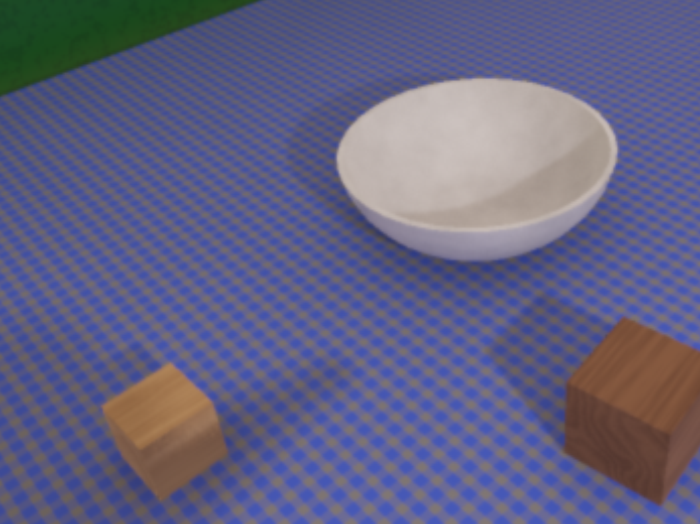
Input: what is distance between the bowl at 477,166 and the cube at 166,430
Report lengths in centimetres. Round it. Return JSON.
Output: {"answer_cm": 23}
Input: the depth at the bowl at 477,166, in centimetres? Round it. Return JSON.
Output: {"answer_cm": 48}
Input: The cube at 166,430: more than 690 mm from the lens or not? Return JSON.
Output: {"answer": false}
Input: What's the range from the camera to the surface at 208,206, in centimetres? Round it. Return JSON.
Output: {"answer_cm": 49}
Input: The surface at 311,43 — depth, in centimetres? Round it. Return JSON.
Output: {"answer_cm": 63}
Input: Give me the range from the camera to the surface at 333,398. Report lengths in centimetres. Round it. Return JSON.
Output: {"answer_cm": 37}
